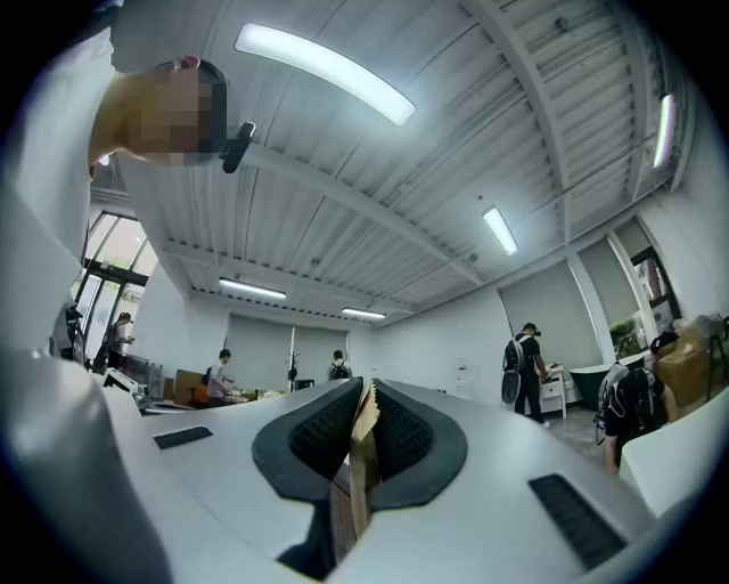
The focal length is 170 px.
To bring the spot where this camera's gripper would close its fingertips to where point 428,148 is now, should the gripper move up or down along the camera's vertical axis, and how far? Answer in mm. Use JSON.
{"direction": "up", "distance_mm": 1357}

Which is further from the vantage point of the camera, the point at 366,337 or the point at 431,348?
the point at 366,337

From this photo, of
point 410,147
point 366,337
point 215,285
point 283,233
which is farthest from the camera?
point 366,337

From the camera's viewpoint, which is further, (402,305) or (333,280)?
(402,305)

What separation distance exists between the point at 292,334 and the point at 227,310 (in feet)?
5.940

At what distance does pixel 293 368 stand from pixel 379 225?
366.9 centimetres

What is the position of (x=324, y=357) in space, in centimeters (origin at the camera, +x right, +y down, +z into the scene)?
(-122.4, 184.7, 469.7)

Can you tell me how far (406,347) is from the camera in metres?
4.663

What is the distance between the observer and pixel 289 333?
445.1 cm

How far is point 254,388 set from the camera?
3.451 metres

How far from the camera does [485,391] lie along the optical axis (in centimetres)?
274.4

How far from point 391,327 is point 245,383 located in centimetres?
430.4

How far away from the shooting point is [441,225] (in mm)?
2087

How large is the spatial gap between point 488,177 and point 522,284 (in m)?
2.530

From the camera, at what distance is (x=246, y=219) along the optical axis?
178.5 centimetres

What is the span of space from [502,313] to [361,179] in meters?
3.522

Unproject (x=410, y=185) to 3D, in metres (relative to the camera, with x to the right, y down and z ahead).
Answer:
(0.454, -1.117, 1.585)

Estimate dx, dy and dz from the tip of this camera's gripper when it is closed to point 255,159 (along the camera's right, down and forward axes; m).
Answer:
(-0.896, -1.145, 0.940)

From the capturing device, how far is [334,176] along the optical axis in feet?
4.822

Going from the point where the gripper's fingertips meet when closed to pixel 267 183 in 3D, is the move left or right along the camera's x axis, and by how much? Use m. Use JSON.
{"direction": "left", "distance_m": 1.004}

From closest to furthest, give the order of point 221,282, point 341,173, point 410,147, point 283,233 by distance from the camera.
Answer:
1. point 410,147
2. point 341,173
3. point 283,233
4. point 221,282

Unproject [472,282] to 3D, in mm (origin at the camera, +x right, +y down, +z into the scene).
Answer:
(2306, -239, 3424)

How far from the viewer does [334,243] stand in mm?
2321

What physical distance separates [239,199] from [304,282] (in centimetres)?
176.4

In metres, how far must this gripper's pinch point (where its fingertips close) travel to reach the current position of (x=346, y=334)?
5.483

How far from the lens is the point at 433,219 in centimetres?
200.5

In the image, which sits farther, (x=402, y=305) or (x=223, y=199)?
(x=402, y=305)
